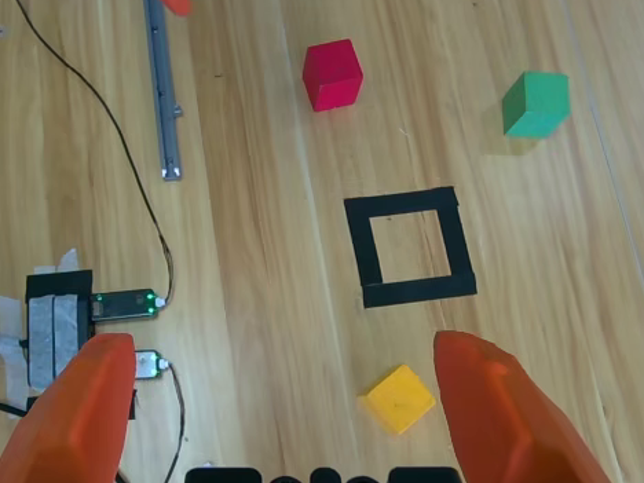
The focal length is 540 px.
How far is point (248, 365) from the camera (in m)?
0.46
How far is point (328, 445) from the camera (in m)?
0.45
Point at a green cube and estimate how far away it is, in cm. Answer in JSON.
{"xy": [537, 99], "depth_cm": 46.8}
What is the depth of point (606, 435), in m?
0.46
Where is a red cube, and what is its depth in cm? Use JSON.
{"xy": [333, 72], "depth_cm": 46.3}
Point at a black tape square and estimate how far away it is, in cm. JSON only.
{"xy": [439, 200], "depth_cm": 49.0}
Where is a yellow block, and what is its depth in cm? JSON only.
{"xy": [399, 399], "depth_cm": 41.5}
